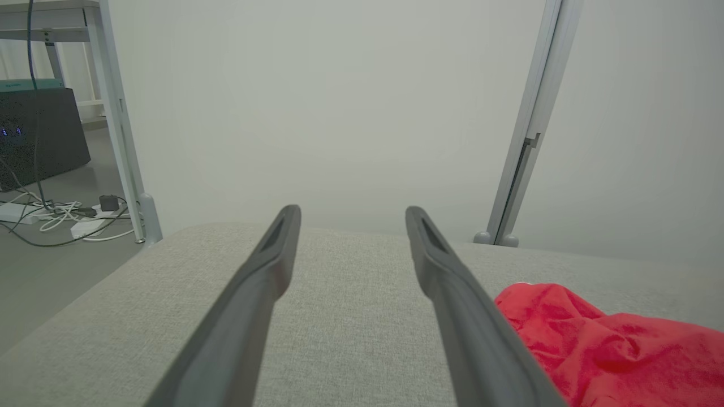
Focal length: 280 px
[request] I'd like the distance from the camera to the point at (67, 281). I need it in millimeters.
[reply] The camera is 804 millimeters from the point at (67, 281).
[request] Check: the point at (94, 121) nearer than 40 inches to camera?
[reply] no
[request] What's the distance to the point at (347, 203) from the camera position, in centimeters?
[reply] I'd say 73.9 centimeters.
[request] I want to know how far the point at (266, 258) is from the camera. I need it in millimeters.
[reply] It's 78 millimeters away.
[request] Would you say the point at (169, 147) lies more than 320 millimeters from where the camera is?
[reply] yes
